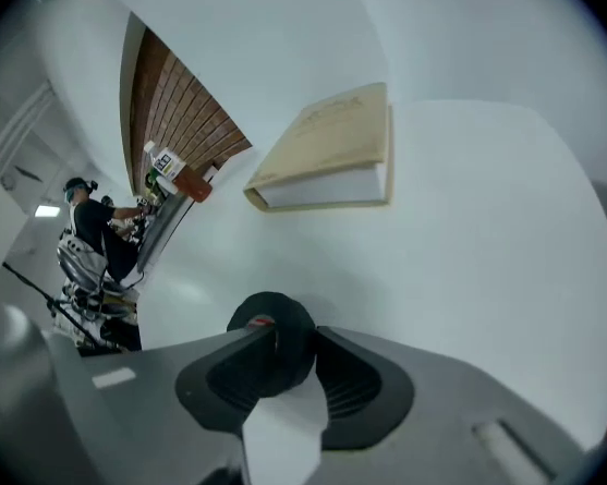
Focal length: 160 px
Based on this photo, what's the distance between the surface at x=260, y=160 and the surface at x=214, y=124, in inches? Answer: Best guess: 20.6 inches.
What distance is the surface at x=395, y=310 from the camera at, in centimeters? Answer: Depth: 8.5 centimeters.
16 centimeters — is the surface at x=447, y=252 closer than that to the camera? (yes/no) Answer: Yes.
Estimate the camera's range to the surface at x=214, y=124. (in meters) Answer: About 0.584 meters from the camera.
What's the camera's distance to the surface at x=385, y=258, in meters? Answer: Around 0.104 meters.
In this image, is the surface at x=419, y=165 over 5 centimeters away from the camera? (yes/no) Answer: Yes.
